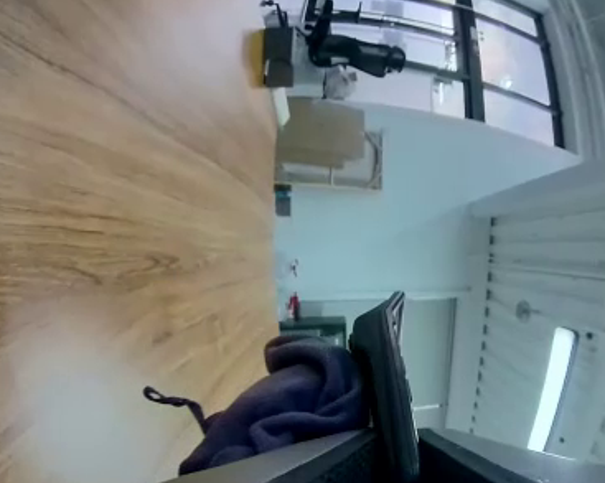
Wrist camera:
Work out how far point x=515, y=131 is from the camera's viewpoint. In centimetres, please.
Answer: Around 300.7 cm.
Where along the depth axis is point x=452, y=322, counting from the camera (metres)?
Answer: Around 2.730 m.
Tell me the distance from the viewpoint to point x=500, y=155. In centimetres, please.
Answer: Around 267.0 cm.
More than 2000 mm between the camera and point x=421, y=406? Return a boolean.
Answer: True
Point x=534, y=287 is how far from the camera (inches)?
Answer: Around 67.1 in.
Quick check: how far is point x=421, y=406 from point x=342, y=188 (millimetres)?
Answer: Around 3131 mm.
